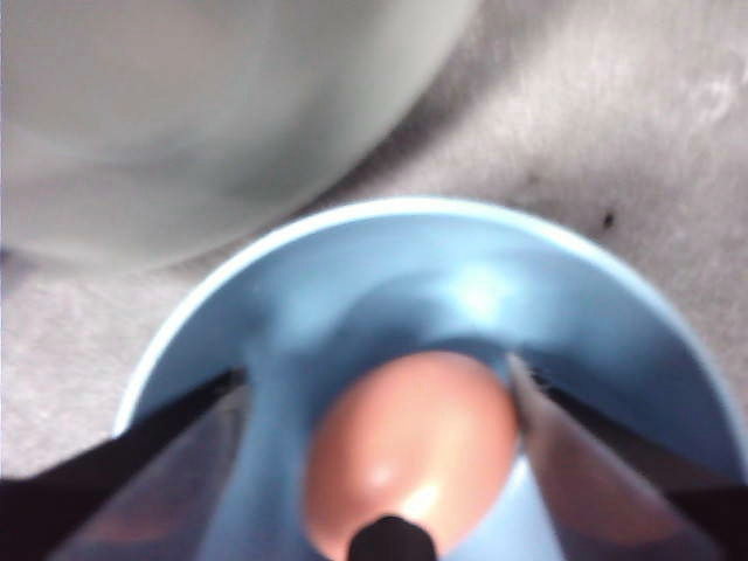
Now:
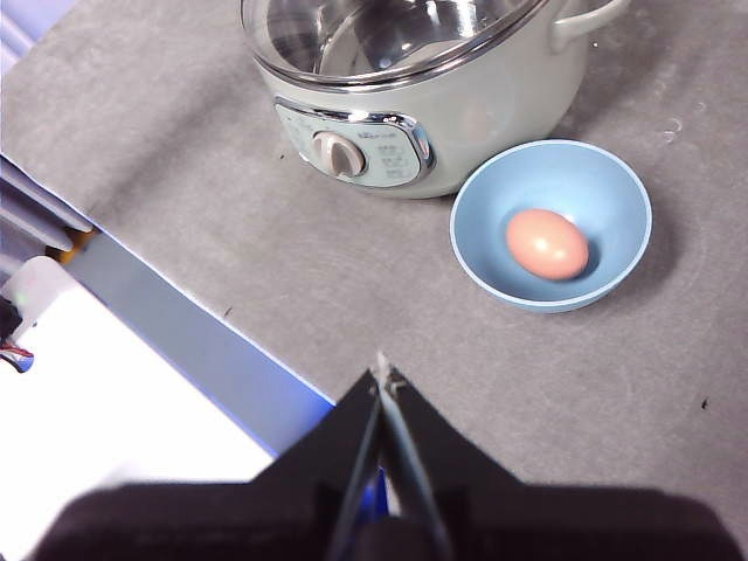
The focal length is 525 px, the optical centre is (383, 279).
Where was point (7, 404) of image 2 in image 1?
out of view
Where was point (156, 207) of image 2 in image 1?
out of view
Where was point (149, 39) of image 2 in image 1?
out of view
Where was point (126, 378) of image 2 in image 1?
out of view
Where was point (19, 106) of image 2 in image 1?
out of view
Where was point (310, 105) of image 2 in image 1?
out of view
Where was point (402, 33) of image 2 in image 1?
out of view
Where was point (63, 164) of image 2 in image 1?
out of view
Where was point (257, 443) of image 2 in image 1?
out of view
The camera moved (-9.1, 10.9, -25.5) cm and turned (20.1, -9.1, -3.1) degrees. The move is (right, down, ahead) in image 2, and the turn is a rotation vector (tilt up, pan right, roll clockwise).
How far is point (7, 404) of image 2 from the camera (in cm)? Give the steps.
Match in image 1: out of view, so can't triangulate
Depth by eye ≈ 46.5 cm
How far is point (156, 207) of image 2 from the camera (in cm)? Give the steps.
Match in image 1: out of view, so can't triangulate
Depth by eye ≈ 51.1 cm
